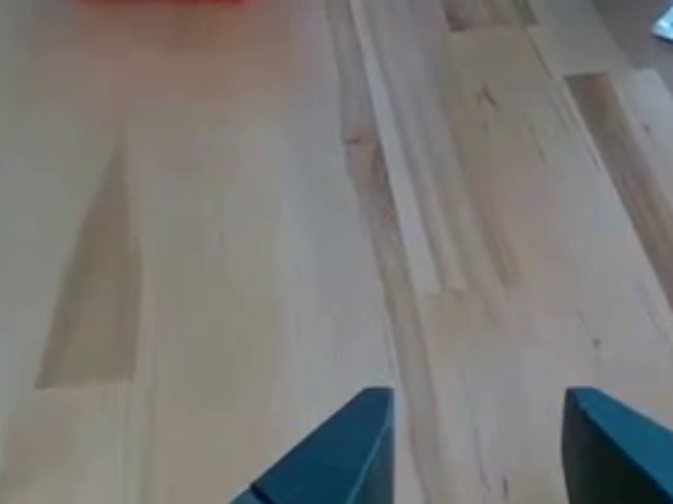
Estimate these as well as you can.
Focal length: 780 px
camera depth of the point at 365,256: 0.29 meters
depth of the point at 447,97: 0.35 meters
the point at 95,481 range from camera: 0.24 meters
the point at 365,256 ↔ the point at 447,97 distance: 0.10 meters
